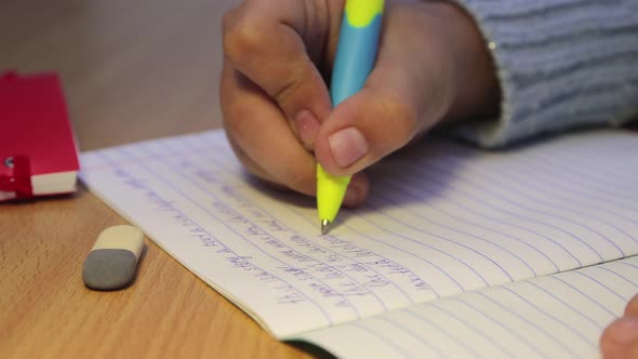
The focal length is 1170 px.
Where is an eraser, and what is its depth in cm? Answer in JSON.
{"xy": [114, 258], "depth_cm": 36.8}
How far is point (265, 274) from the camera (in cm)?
36.8
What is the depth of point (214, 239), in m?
0.399
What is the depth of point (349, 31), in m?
0.412
